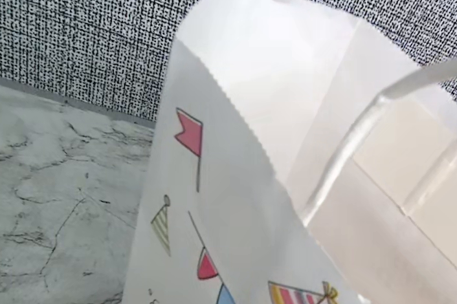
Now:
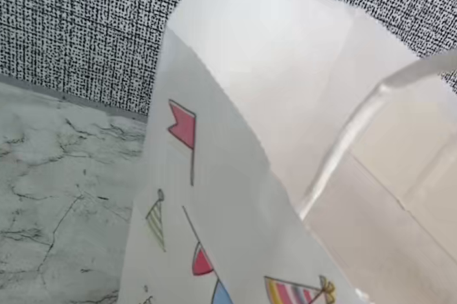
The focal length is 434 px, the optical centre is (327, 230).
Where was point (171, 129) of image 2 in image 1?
[178, 136]
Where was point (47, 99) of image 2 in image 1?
[50, 103]
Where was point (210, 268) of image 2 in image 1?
[215, 273]
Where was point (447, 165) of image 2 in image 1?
[447, 172]
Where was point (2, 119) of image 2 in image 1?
[5, 123]
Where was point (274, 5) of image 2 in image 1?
[279, 15]
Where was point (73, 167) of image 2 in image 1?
[75, 171]
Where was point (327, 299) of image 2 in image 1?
out of view
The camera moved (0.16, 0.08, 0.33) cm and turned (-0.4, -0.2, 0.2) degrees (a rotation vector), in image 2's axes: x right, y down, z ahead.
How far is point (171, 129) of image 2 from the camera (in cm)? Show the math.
In image 1: (178, 136)
Lens distortion: small, but non-square pixels can throw off triangulation
Estimated depth: about 13.6 cm
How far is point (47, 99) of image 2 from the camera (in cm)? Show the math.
In image 1: (50, 103)
Lens distortion: small, but non-square pixels can throw off triangulation
Estimated depth: about 41.2 cm
